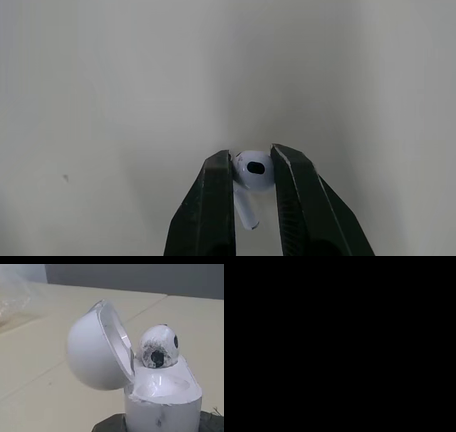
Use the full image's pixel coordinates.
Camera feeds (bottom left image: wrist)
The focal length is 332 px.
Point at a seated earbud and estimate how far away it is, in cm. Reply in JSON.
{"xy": [158, 347], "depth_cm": 8.4}
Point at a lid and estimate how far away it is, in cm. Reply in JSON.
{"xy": [101, 345], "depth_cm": 7.9}
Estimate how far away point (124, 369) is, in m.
0.082
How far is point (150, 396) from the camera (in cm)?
8.0
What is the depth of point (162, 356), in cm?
8.5
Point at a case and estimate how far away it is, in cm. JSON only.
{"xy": [160, 420], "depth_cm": 8.0}
